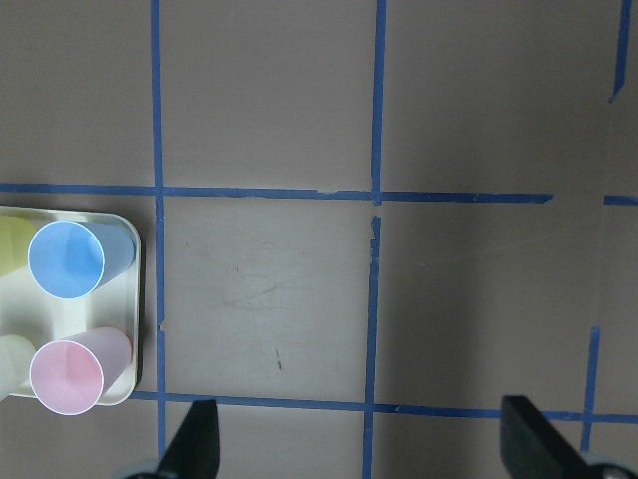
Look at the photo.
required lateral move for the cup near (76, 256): left
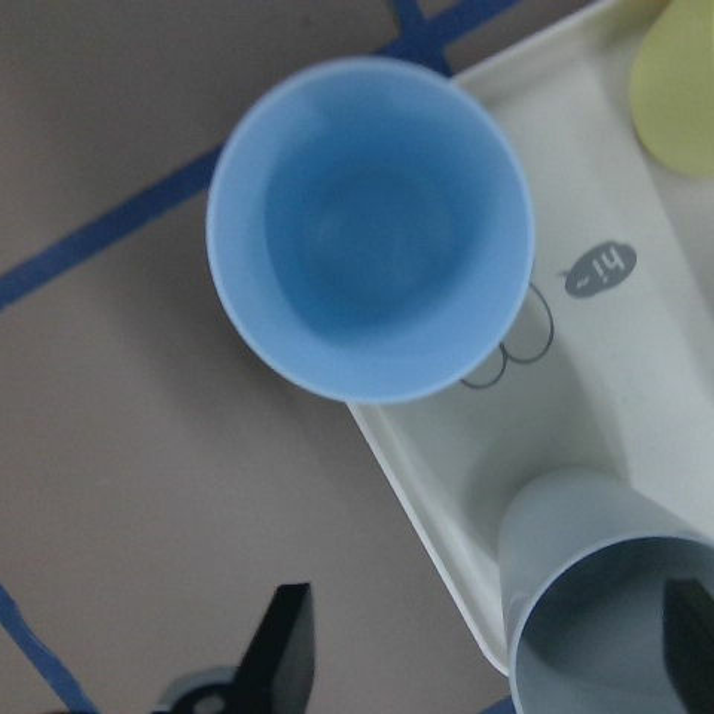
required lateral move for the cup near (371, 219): left
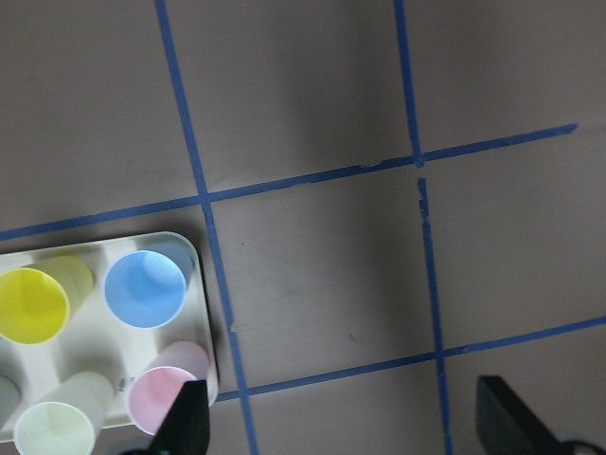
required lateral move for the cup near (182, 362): left
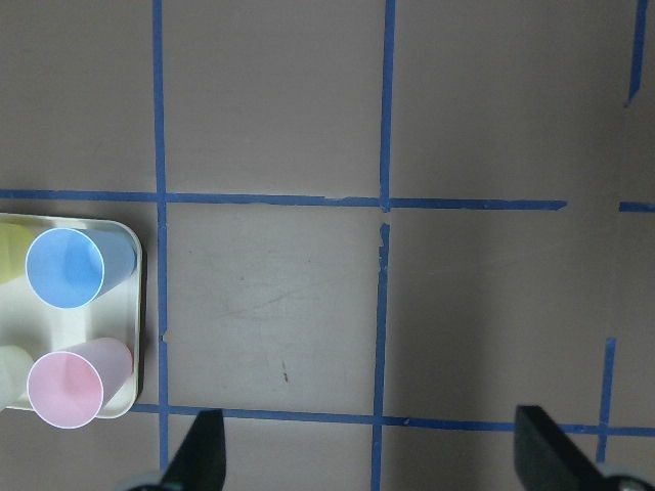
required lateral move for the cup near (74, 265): left
